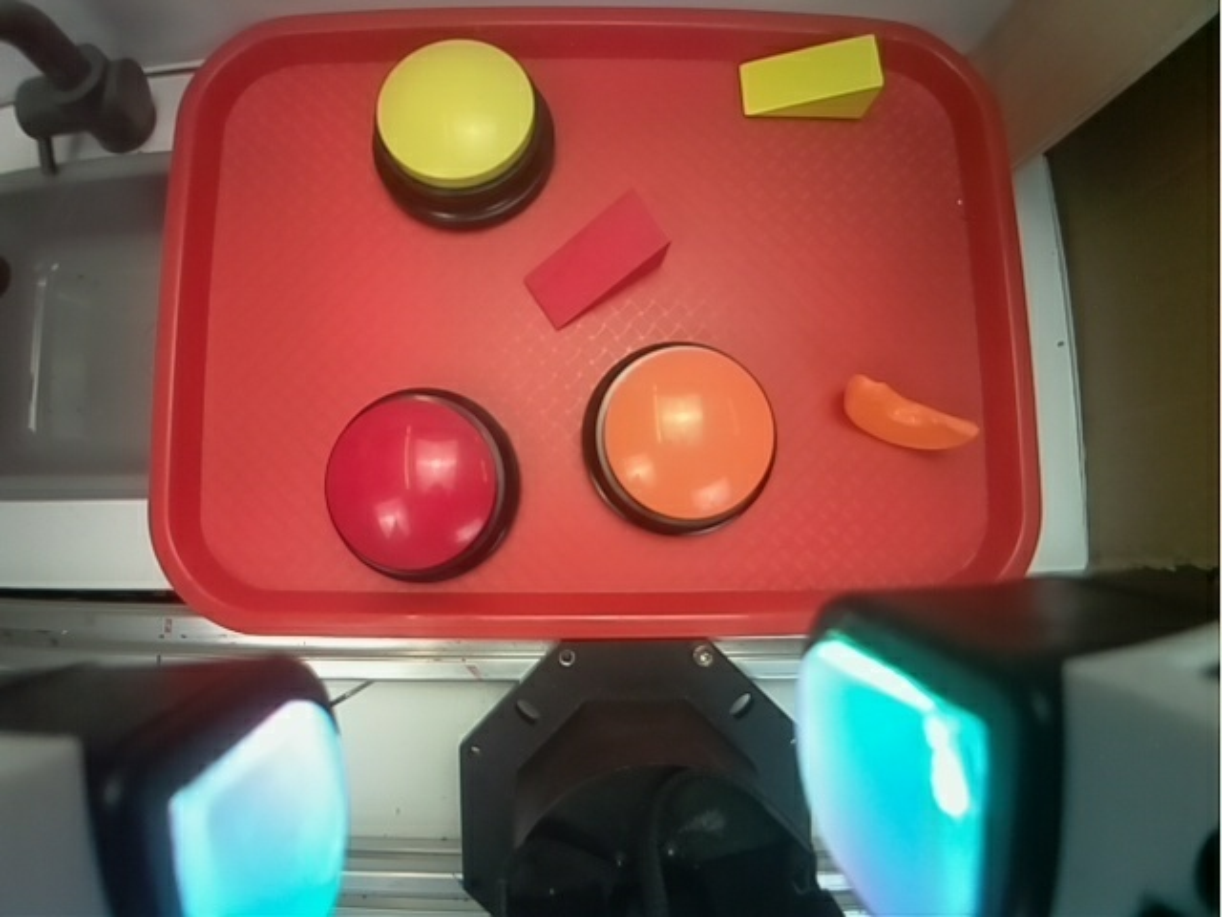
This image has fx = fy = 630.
As the crow flies, the flat red rectangle @ (596, 260) to the small glossy orange crescent @ (909, 415) is 6.2 in.
The real-world width of the flat red rectangle is close to 1.3 in.
The estimated length of the flat red rectangle is 2.5 in.
A grasp on the orange button @ (682, 434) requires a jaw opening of about 2.9 in.
The yellow wedge is approximately 1.3 in in width.
The red-domed button @ (413, 482) measures 2.9 in across.
